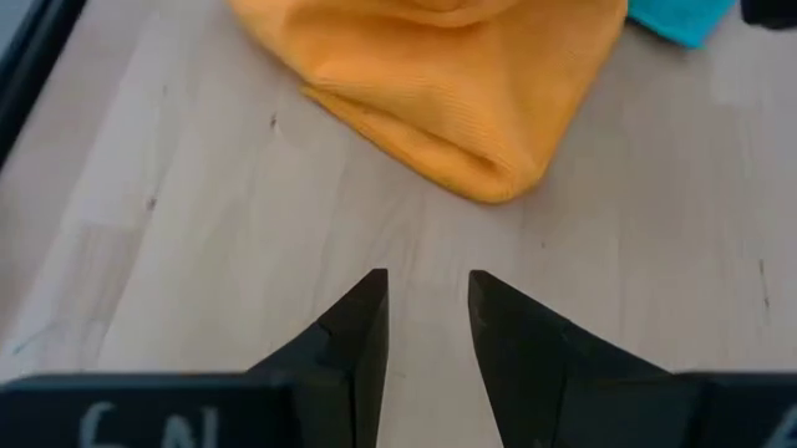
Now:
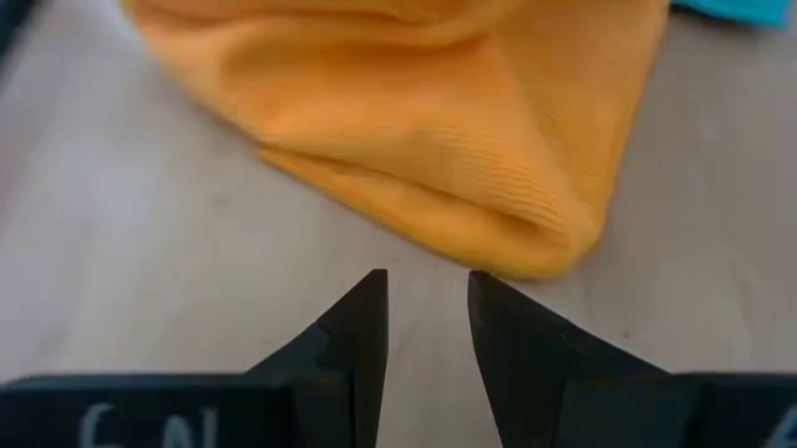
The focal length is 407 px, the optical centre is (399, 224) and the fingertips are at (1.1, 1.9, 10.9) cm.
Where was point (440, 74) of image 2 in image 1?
[446, 48]
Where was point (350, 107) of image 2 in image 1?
[376, 64]
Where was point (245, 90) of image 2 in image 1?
[299, 41]
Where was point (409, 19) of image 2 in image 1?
[427, 4]
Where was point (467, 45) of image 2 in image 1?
[469, 29]
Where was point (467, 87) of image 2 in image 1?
[464, 62]
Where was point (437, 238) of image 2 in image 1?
[427, 167]
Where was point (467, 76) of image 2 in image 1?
[466, 52]
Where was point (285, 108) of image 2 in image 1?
[328, 59]
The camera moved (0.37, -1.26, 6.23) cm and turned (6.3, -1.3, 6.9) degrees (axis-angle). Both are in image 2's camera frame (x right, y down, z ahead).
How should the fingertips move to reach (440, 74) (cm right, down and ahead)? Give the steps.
In image 1: (446, 48)
Lens distortion: small
With the camera's turn undone = (446, 48) rotated by (-6.3, 1.3, -6.9) degrees = (435, 94)
Parallax in y = 94 - 74 = 20 px
Pixels from centre = 94 - 224 = -130 px
Depth = (focal length * move down - pixels from centre * move ahead) / parallax = (407 * (-1.26) - (-130) * 6.23) / 20 = (-512.82 - (-809.9)) / 20 = 297.08 / 20 = 14.9 cm
Right of the camera = (x - centre x) * depth / focal length = (440 - 399) * 14.9 / 407 = 1.5 cm
Down from the camera = (y - centre y) * depth / focal length = (74 - 224) * 14.9 / 407 = -5.5 cm
Offset = (right, down, depth) - fingertips = (1.5, -5.5, 14.9) - (1.1, 1.9, 10.9) = (0.4, -7.4, 4.0) cm
Between the fingers? no
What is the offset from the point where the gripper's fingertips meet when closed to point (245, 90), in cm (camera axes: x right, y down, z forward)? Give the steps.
In image 1: (299, 41)
Lens distortion: small
With the camera's turn undone = (299, 41) rotated by (-6.3, 1.3, -6.9) degrees = (295, 105)
Parallax in x = 295 - 245 = 50 px
Pixels from centre = 295 - 399 = -104 px
Depth = (focal length * move right - pixels from centre * move ahead) / parallax = (407 * 0.37 - (-104) * 6.23) / 50 = (150.59 - (-647.92)) / 50 = 798.51 / 50 = 16.0 cm
Right of the camera = (x - centre x) * depth / focal length = (245 - 399) * 16.0 / 407 = -6.1 cm
Down from the camera = (y - centre y) * depth / focal length = (90 - 224) * 16.0 / 407 = -5.3 cm
Offset = (right, down, depth) - fingertips = (-6.1, -5.3, 16.0) - (1.1, 1.9, 10.9) = (-7.2, -7.2, 5.1) cm
Between the fingers? no
